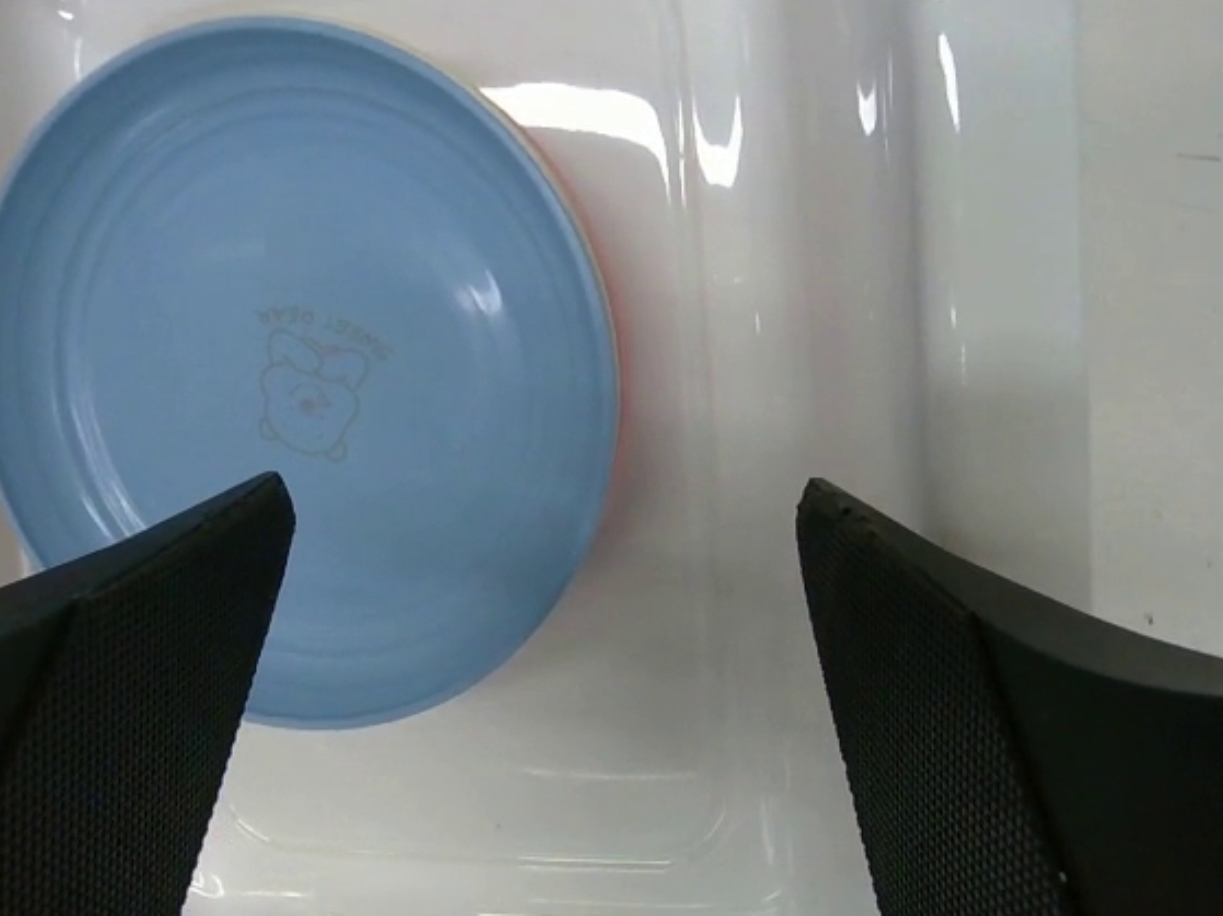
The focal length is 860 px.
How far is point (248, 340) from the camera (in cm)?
24.6
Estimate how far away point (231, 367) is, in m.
0.248
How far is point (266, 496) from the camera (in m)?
0.139
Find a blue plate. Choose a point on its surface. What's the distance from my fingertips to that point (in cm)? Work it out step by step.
Where the fingertips would meet: at (540, 498), depth ~ 14.9 cm
Blue plate: at (277, 248), depth ~ 24.2 cm
Ahead = object depth - fingertip depth = 24.2 - 14.9 = 9.3 cm
Right of the fingertips ~ -7.8 cm
Down from the fingertips ~ -6.0 cm
Distance = sqrt(ahead**2 + right**2 + down**2) = sqrt(9.3**2 + (-7.8)**2 + (-6.0)**2) = 13.5 cm
